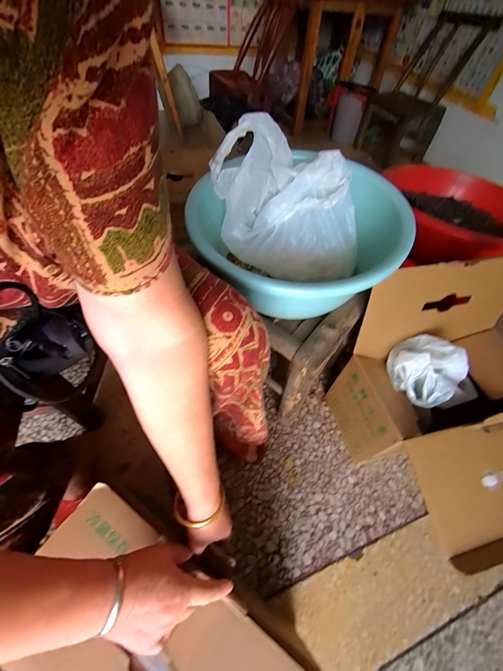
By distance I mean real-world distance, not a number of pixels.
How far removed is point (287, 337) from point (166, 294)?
0.991 feet

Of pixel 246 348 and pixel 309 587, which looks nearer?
pixel 246 348

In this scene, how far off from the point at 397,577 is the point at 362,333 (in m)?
0.484

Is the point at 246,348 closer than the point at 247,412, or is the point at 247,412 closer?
the point at 246,348

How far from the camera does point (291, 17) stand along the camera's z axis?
1.865 meters

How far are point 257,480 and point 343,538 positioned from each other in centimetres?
20.8

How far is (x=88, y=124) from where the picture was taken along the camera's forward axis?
135mm

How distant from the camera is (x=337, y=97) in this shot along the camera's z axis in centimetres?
194.0

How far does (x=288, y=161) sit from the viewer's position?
0.447 m

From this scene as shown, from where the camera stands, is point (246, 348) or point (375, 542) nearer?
point (246, 348)

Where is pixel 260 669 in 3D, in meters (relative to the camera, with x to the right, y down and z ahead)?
(0.010, 0.365, 0.297)

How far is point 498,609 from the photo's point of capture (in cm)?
51.3

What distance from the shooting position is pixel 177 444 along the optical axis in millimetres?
281

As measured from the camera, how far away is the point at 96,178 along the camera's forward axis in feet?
0.494

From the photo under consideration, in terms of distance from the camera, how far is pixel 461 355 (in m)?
0.508

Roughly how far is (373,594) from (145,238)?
2.356 feet

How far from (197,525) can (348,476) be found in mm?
432

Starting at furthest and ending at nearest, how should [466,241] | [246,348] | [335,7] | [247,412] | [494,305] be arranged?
[335,7] > [466,241] > [494,305] > [247,412] > [246,348]

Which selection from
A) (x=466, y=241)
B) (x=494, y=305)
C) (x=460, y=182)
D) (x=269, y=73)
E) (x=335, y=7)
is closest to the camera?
(x=494, y=305)

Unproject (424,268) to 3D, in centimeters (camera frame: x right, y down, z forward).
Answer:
(29.6, -11.5, 46.5)

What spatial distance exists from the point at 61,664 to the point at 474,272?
79.5cm

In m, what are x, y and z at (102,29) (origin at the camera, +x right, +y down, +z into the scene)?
(-0.062, -0.128, 0.114)

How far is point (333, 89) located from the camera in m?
1.916
